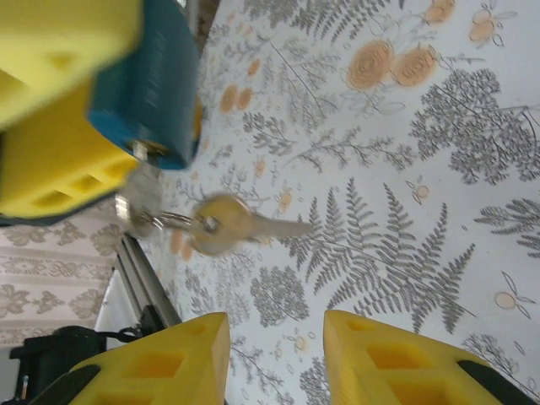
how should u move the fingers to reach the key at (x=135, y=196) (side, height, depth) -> left: 3.6cm, then up: 3.7cm, then forward: 0.8cm
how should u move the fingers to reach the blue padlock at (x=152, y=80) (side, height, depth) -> left: 2.7cm, then up: 6.6cm, then forward: 0.5cm
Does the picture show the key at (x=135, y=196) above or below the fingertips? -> above
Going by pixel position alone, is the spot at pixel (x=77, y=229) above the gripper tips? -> yes
